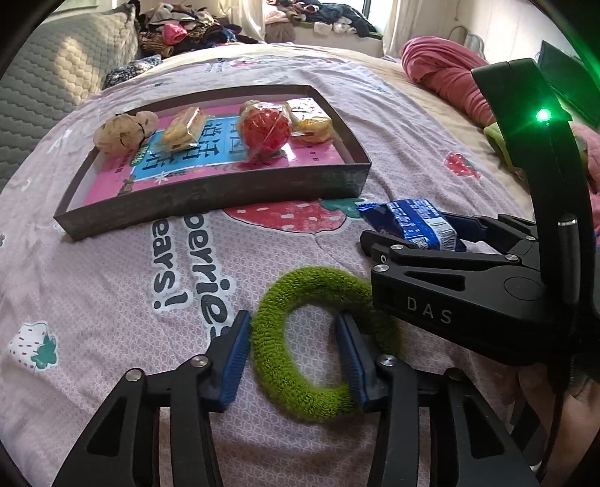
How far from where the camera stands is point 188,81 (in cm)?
36.4

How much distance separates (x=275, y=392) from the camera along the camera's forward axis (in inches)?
3.44

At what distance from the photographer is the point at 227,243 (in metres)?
0.157

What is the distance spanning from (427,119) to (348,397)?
473 millimetres

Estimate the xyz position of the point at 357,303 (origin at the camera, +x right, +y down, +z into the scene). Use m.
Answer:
(0.032, 0.025, 0.117)

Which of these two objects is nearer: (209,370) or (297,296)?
(209,370)

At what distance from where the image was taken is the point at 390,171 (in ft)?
0.713

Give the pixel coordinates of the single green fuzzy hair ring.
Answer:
(319, 348)

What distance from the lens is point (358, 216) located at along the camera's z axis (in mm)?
179

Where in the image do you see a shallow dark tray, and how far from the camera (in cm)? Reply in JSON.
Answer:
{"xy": [210, 195], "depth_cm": 16.5}

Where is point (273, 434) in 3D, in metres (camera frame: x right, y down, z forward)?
(-0.011, 0.084, 0.085)

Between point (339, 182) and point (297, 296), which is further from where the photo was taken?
point (339, 182)

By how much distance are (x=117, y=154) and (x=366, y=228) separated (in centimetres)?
30.6

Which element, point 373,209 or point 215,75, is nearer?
point 373,209

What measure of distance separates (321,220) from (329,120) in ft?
0.421

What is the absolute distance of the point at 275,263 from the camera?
0.148 meters

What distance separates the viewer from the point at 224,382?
0.233ft

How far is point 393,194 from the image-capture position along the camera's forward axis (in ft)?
0.645

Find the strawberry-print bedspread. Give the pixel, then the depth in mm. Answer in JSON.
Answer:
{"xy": [113, 292], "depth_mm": 126}

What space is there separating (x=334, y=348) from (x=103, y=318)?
5.94 inches
